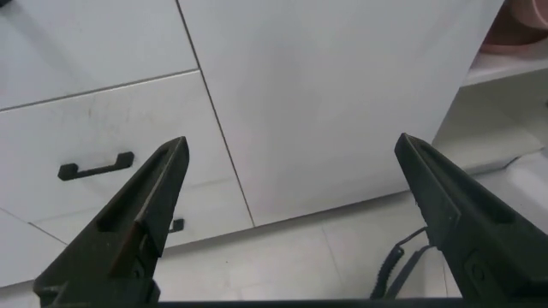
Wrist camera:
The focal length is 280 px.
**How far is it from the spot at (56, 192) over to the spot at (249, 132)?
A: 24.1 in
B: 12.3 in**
B

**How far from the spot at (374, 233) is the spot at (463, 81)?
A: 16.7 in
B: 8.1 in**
A

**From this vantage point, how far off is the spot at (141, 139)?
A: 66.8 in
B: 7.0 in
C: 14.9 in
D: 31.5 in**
C

